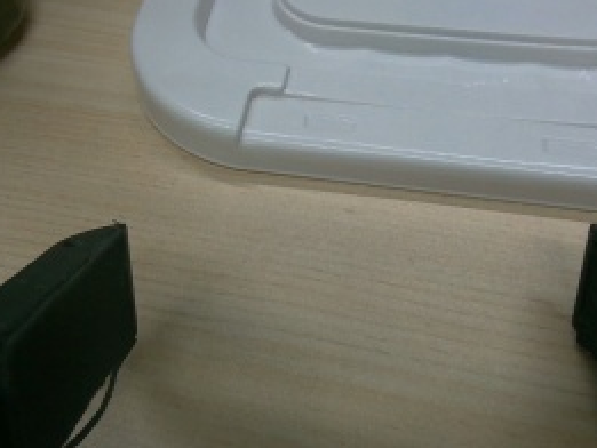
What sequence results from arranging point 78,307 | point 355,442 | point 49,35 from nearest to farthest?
1. point 78,307
2. point 355,442
3. point 49,35

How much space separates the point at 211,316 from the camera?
0.348 feet

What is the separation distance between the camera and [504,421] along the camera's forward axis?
92 millimetres

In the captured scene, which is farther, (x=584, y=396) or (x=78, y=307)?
(x=584, y=396)

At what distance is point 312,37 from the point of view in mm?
132

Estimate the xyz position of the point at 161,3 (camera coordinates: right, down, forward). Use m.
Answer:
(-0.038, -0.061, 0.136)

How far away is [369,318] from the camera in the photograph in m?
0.103

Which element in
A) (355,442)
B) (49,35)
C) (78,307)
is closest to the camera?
(78,307)

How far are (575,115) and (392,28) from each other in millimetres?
49

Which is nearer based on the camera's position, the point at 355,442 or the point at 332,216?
the point at 355,442

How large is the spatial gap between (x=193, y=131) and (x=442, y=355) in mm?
75

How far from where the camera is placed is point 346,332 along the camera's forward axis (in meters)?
0.102

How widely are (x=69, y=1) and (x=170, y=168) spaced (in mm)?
78

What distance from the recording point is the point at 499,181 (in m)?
0.109

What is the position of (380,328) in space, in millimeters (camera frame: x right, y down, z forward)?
(17, 21, 102)

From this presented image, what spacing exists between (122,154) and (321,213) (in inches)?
2.13

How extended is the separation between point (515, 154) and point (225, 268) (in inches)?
2.71

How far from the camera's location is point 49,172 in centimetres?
12.7

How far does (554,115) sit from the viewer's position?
0.113m

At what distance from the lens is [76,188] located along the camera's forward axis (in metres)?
0.124

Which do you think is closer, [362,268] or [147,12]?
[362,268]

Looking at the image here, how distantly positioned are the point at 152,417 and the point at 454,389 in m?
0.058

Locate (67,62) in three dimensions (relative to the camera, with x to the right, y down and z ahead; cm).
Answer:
(-6.7, -4.7, 14.5)
